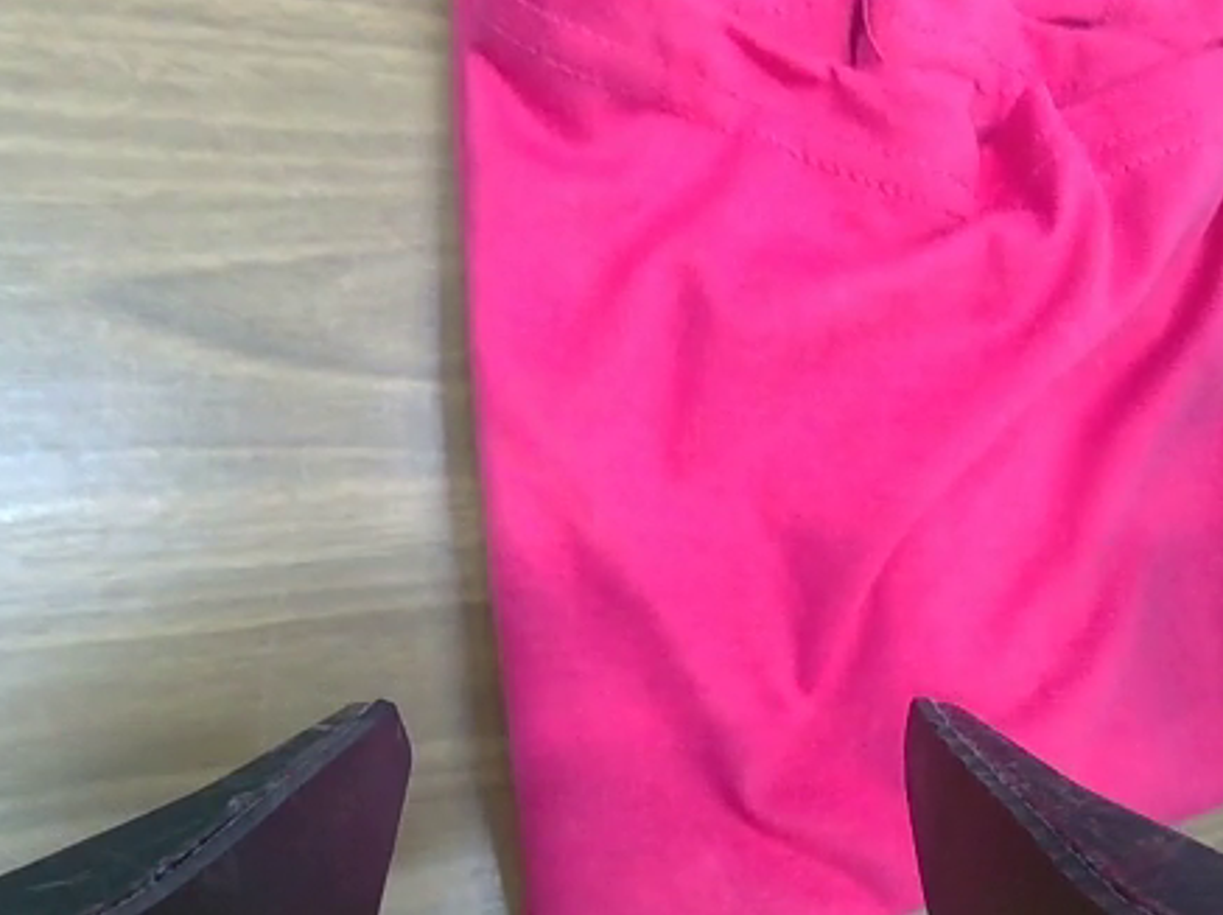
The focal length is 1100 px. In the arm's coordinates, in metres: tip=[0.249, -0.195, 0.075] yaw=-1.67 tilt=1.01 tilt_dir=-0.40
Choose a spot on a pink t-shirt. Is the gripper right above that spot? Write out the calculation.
Pink t-shirt: pixel (871, 339)
Where the gripper would land: (531, 710)
Error right in the picture ≈ 0.067 m
Error up in the picture ≈ 0.074 m
Picture right, in the arm's axes = (cos(yaw), sin(yaw)) = (cos(-1.67), sin(-1.67)) = (-0.099, -0.995)
Picture up, in the arm's axes = (-sin(yaw), cos(yaw)) = (0.995, -0.099)
Move = error right × picture right + error up × picture up = 0.067 × (-0.099, -0.995) + 0.074 × (0.995, -0.099) = (0.067, -0.074) m
New position = tip + move = (0.249, -0.195) + (0.067, -0.074) = (0.316, -0.269) m
Distance to move = √(0.067² + (-0.074)²) = 0.100 m
Lined up (within 0.02 m)? 0.100 ≥ 0.02, so no
